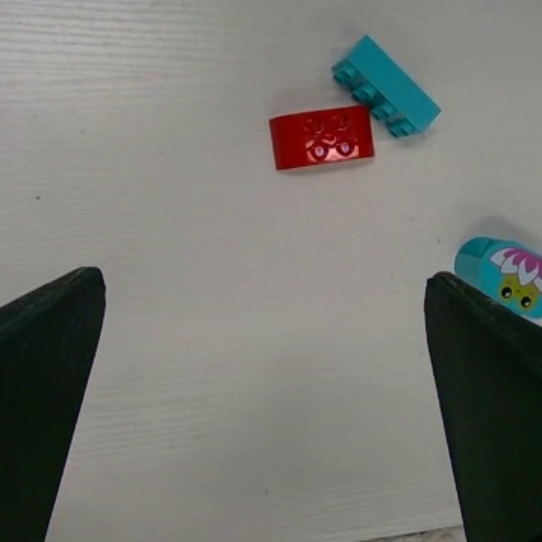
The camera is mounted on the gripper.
Operator: If the cyan brick near (386, 85) were slid sideways to the nearer side edge of the photo, which edge would it reach, left or right?
Robot: Right
Operator: If I add a logo on one half, which half keeps it off the cyan brick near (386, 85), left or right?
Robot: Left
